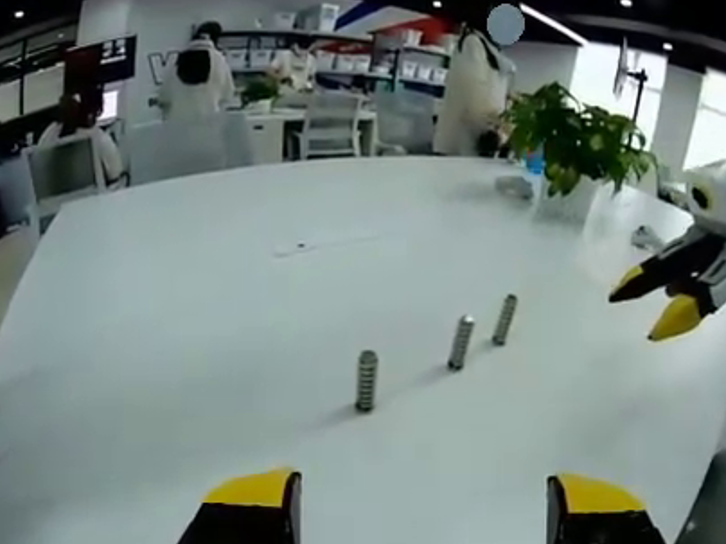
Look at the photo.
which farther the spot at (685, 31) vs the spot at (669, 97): The spot at (669, 97)
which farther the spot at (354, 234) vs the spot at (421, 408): The spot at (354, 234)
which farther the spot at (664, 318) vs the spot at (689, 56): The spot at (689, 56)
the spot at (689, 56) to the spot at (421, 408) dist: 624.2 cm
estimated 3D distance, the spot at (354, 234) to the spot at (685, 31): 533.7 cm
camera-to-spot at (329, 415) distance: 29.6 cm
